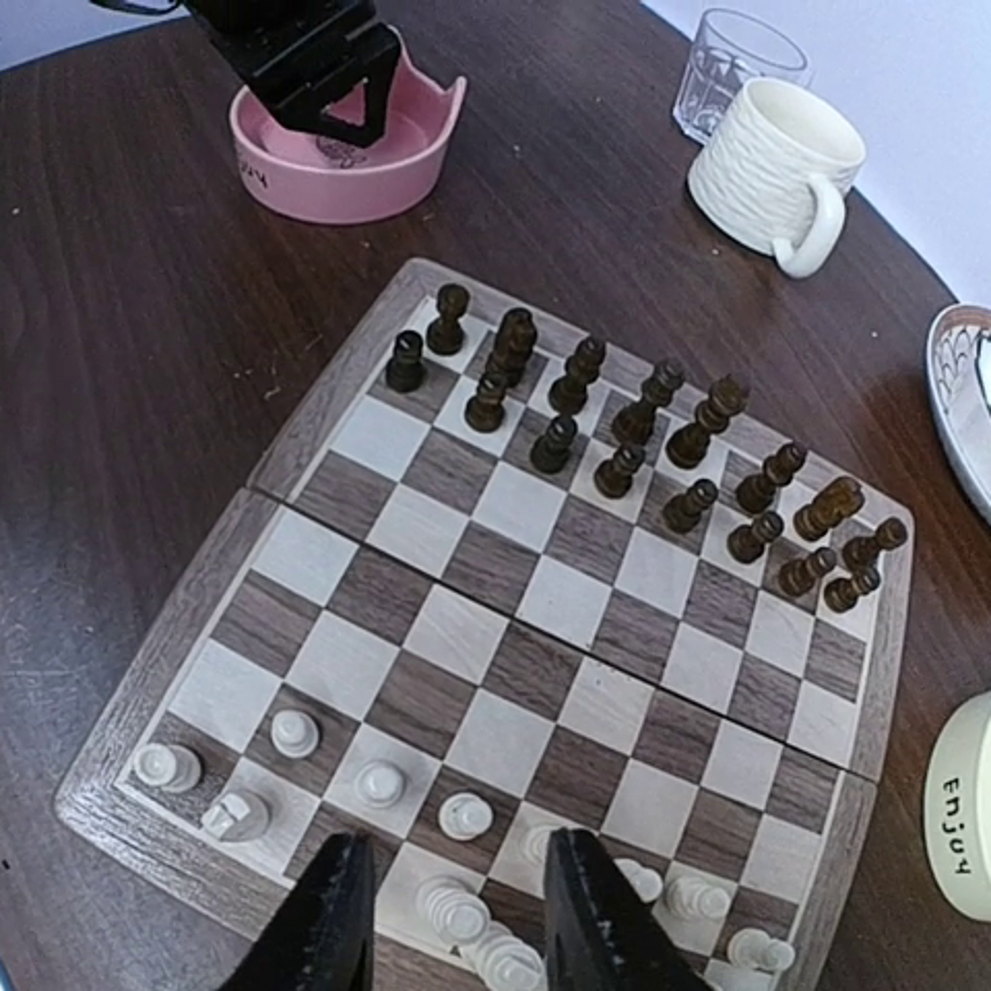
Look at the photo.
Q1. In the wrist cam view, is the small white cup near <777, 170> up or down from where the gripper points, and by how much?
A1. Around 11.8 cm up, I think.

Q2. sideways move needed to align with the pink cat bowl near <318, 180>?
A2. For the pink cat bowl: 7.0 cm to the left.

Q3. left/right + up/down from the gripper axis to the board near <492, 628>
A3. The sideways and vertical offset from the gripper's axis to the board near <492, 628> is 1.3 cm to the right and 5.9 cm down.

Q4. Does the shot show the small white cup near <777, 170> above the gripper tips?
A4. Yes.

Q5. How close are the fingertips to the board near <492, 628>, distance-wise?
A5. 15.8 cm in a straight line.

